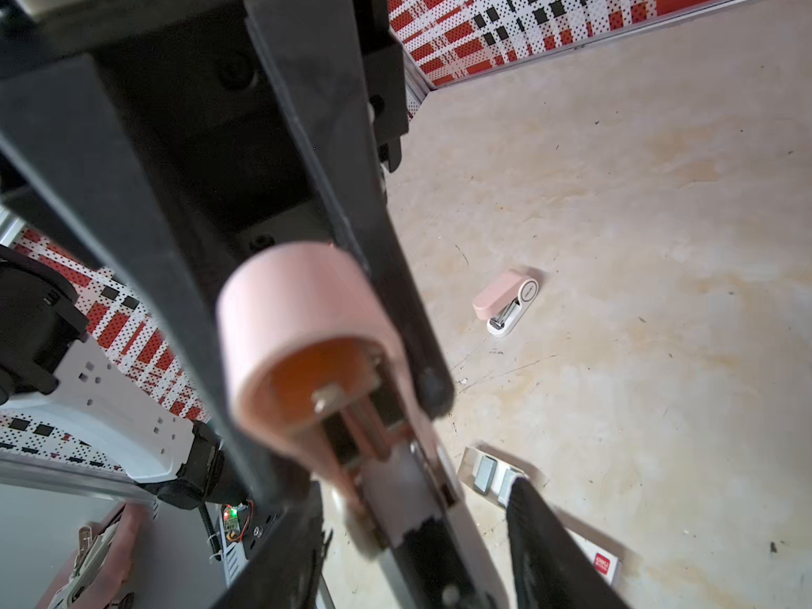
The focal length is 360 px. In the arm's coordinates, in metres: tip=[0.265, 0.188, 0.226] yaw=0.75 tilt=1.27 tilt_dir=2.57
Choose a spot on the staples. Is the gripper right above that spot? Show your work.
Staples: at (486, 473)
Going straight down, the gripper lands at: (611, 572)
Offset right in the picture: about -0.080 m
Offset up in the picture: about 0.071 m
Picture right, in the arm's axes = (cos(yaw), sin(yaw)) = (cos(0.75), sin(0.75)) = (0.732, 0.682)
Picture up, in the arm's axes = (-sin(yaw), cos(yaw)) = (-0.682, 0.732)
Move = offset right * picture right + offset up * picture up = -0.080 * (0.732, 0.682) + 0.071 * (-0.682, 0.732) = (-0.107, -0.003) m
Goal = tip + move = (0.265, 0.188) + (-0.107, -0.003) = (0.158, 0.185) m
Distance to move = sqrt((-0.107)^2 + (-0.003)^2) = 0.107 m
Lined up (within 0.02 m)? 0.107 >= 0.02, so no
